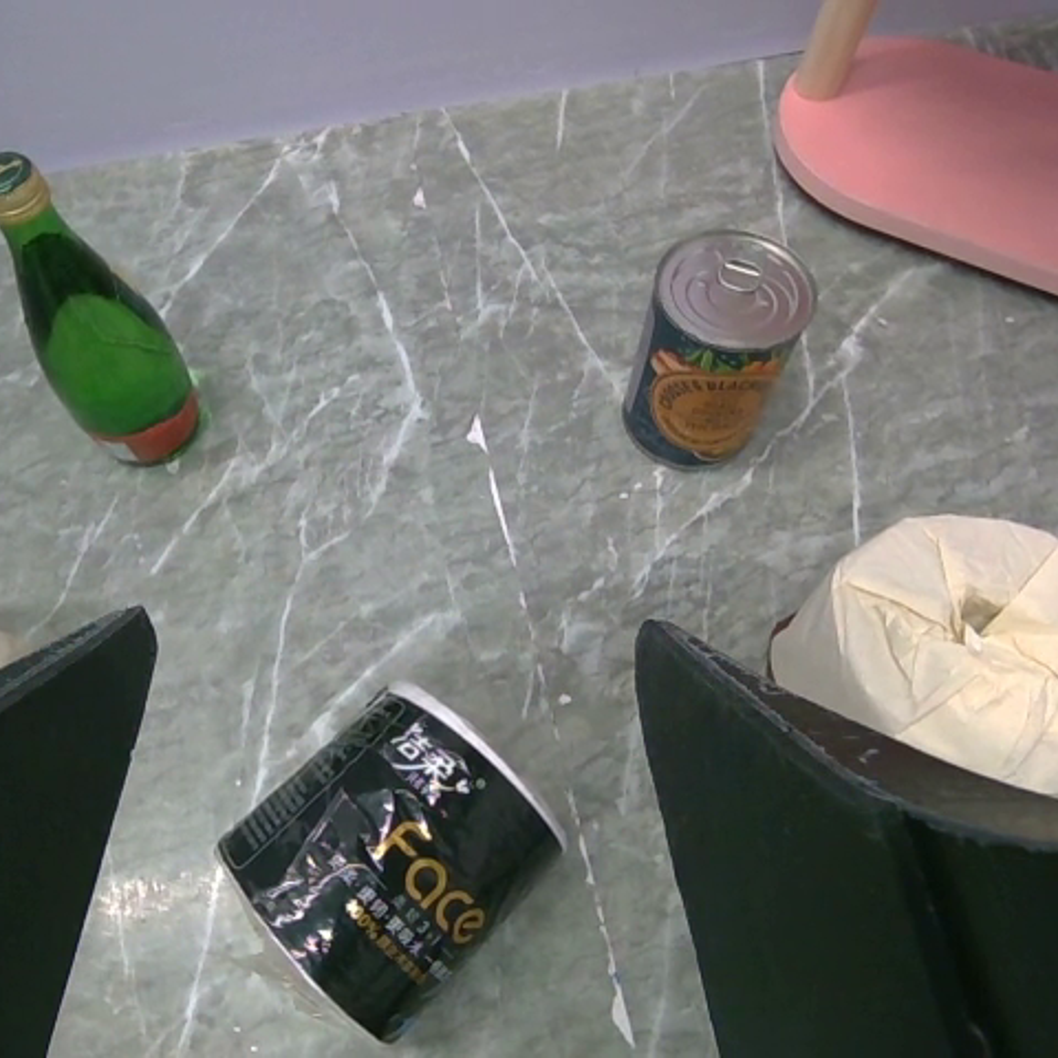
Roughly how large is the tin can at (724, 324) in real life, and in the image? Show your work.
Real size ~ 12.3 cm
Opposite edges: (677, 465), (754, 235)
Size in the image = sqrt((754 - 677)**2 + (465 - 235)**2) = 243 px
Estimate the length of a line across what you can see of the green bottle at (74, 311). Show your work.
Real size ~ 5.2 cm
Opposite edges: (31, 340), (121, 280)
Size in the image = sqrt((121 - 31)**2 + (340 - 280)**2) = 108 px
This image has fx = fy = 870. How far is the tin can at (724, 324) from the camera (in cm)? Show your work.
Depth = focal length * real size / size in the image = 870 * 12.3 / 243 = 44.0 cm
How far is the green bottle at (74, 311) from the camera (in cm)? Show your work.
Depth = focal length * real size / size in the image = 870 * 5.2 / 108 = 41.9 cm
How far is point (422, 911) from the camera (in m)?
0.304
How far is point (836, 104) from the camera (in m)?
0.570
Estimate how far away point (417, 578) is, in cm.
46.0
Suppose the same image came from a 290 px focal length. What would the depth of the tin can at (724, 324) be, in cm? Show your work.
Depth = focal length * real size / size in the image = 290 * 12.3 / 243 = 14.7 cm
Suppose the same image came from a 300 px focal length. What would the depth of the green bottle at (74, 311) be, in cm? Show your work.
Depth = focal length * real size / size in the image = 300 * 5.2 / 108 = 14.4 cm
